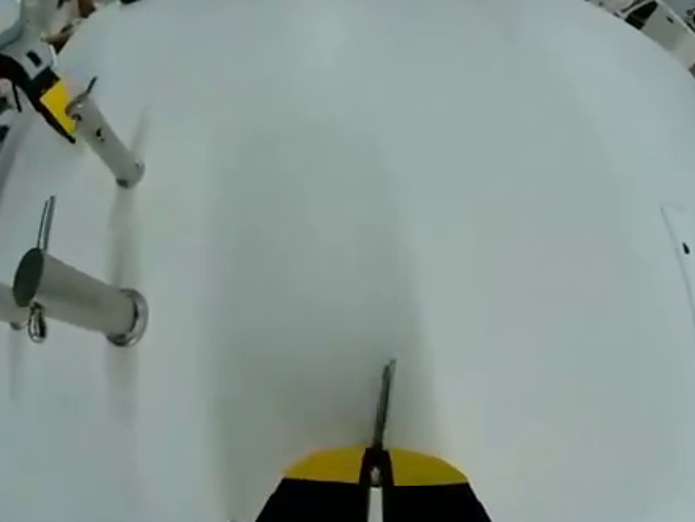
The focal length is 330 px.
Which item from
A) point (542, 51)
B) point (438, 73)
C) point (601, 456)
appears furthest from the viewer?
point (542, 51)

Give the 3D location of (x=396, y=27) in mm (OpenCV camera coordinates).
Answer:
(33, -182, 211)

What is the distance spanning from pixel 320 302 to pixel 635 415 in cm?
17.9

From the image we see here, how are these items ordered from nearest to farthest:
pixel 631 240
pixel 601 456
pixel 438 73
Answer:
pixel 601 456
pixel 631 240
pixel 438 73

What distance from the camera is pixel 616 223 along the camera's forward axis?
0.157 m

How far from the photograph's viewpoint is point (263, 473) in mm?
107

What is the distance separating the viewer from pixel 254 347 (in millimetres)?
125

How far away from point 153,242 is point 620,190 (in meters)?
0.278

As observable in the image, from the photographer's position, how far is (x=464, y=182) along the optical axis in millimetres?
157

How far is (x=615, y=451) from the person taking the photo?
109mm

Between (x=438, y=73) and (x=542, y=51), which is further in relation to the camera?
(x=542, y=51)

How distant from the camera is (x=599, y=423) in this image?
0.115 m

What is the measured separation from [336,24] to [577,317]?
25.2 cm

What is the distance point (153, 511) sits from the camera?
0.096 metres

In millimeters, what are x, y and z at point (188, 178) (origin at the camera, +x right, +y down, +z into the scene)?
(-80, -43, 153)

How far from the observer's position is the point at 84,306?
0.307 ft

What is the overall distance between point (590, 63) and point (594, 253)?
0.809 ft

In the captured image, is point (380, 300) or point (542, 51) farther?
point (542, 51)

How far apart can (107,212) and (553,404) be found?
0.796ft

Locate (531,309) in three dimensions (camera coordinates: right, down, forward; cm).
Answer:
(8.4, 2.0, 13.5)

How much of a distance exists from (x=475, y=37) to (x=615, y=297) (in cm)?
22.2

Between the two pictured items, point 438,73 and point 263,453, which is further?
point 438,73

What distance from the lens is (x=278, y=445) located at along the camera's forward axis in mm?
111
